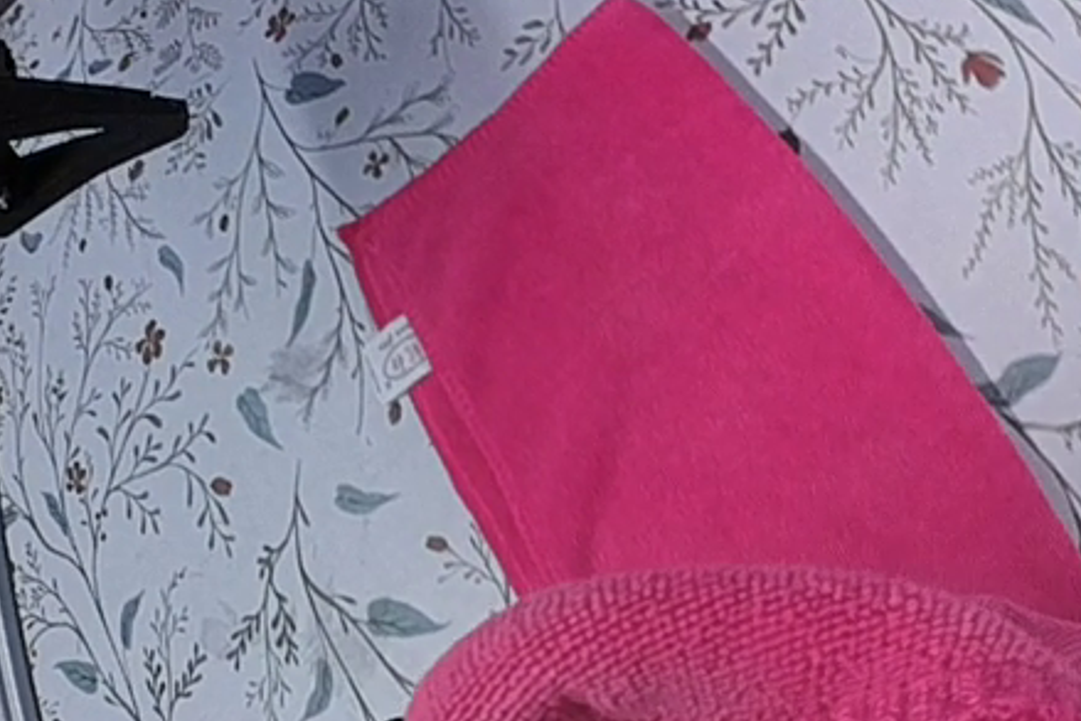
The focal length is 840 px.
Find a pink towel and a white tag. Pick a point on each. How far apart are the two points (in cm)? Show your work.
Pink towel: at (688, 375), depth ≈ 24.8 cm
White tag: at (397, 362), depth ≈ 30.1 cm
Difference in the image plane ≈ 9.1 cm
Depth difference = 30.1 - 24.8 = 5.3 cm
Total distance = √(difference in the image plane² + depth difference²) = √(9.1² + 5.3²) = 10.5 cm
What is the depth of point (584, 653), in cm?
8.6
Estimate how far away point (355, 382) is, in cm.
30.9
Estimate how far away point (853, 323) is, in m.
0.227
